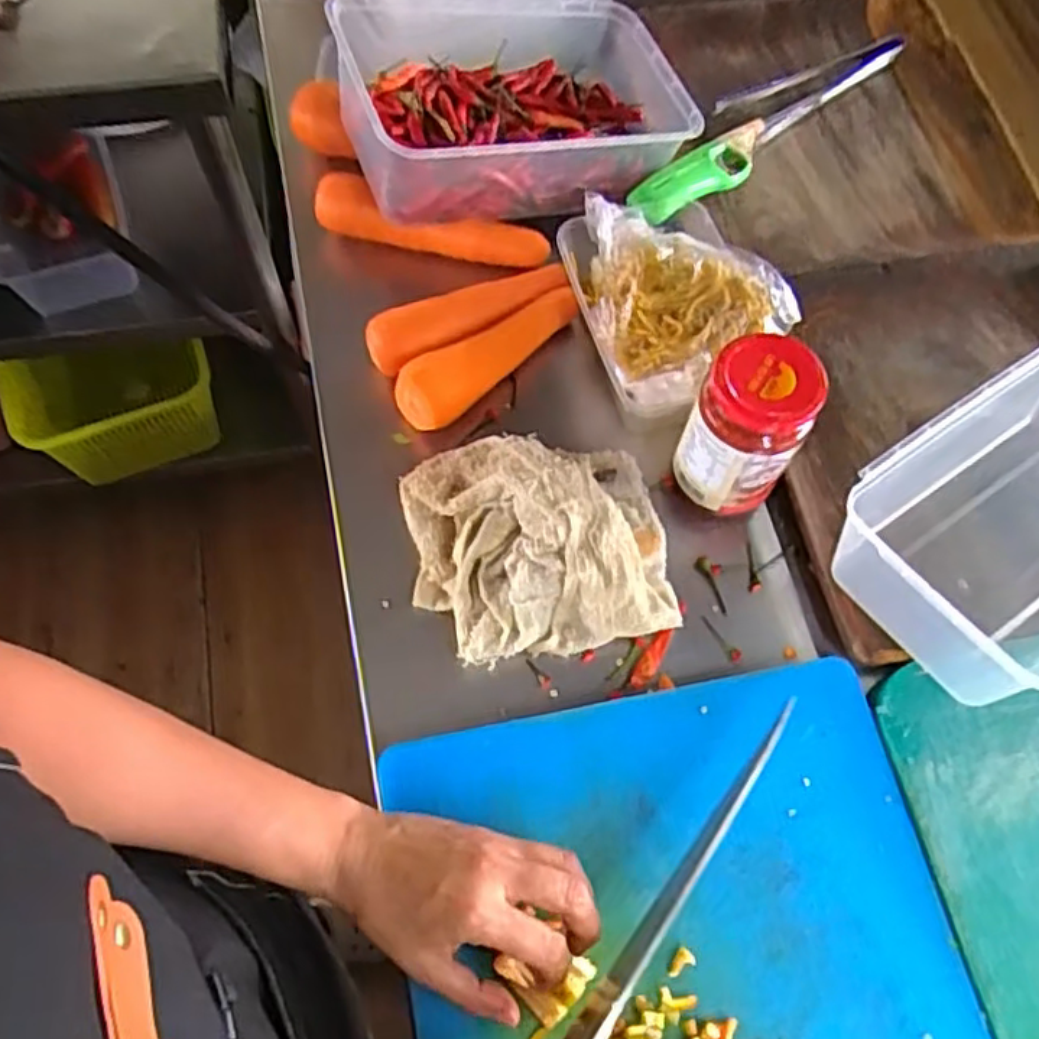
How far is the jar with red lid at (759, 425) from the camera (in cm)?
53.8
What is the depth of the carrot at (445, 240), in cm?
65.3
